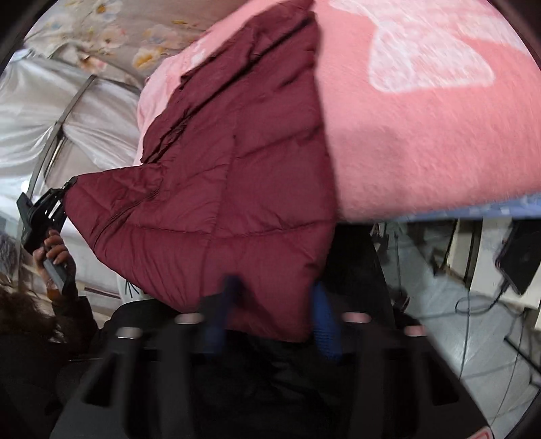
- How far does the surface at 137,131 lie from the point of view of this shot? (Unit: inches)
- The surface at 137,131 sits about 30.4 in away.
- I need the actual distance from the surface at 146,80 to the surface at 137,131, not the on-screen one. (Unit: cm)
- Looks like 28.3 cm.
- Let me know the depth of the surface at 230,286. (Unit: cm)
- It's about 10.4 cm away.
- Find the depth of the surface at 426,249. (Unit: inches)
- Looks like 20.8 in.
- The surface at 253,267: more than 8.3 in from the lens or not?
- No
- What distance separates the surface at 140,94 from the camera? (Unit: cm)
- About 74.2 cm.
